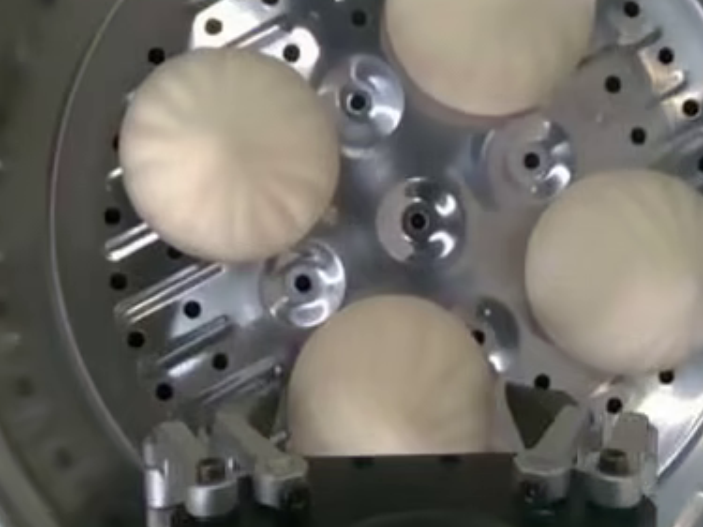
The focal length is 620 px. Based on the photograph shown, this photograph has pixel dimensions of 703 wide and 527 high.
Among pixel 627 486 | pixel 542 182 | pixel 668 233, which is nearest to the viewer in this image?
pixel 627 486

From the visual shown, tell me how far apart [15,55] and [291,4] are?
10.0 centimetres

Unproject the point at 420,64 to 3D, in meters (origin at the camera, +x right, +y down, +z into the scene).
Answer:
(0.025, -0.070, 0.219)

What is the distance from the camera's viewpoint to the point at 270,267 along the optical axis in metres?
0.248

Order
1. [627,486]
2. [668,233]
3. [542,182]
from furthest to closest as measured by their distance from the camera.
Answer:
[542,182]
[668,233]
[627,486]

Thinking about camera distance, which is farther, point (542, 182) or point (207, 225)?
point (542, 182)

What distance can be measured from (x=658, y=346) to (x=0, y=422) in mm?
210

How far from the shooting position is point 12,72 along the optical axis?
0.207m

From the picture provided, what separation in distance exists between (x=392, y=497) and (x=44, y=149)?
0.177 m

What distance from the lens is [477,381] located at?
230 millimetres

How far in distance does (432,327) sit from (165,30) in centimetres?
15.6

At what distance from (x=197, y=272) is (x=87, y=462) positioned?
0.079m

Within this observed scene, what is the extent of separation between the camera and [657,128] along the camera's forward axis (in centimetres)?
23.5

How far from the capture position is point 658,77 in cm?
23.5

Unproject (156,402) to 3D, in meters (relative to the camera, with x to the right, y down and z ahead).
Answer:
(-0.077, 0.055, 0.247)

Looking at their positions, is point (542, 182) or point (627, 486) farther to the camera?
point (542, 182)

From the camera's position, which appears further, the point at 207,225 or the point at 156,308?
the point at 156,308

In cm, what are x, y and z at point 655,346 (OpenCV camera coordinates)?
(10.5, 2.9, 20.8)

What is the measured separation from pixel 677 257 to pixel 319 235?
0.429 ft

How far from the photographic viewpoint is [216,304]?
24.9 centimetres

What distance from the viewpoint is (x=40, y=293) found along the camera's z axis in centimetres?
23.0

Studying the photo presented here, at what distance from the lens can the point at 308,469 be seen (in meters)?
0.160

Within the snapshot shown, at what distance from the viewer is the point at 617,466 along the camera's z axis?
0.498 feet
